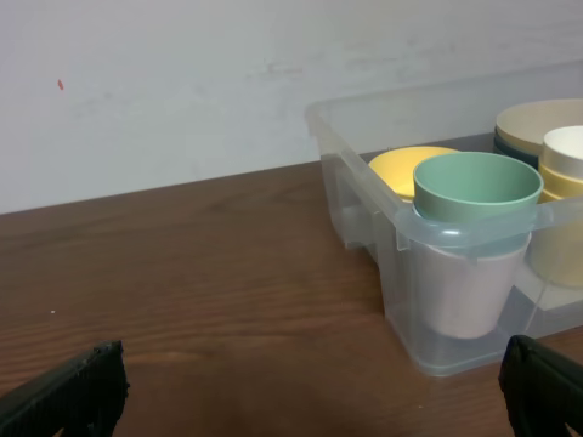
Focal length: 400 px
Does the surface at column 309, row 52 appear deeper in the image than the surface at column 396, row 188? (Y/N) Y
Estimate the distance between the camera and the surface at column 207, row 305. about 14.5 inches
The surface at column 37, row 114 farther than the surface at column 423, row 126 by? about 3.5 inches
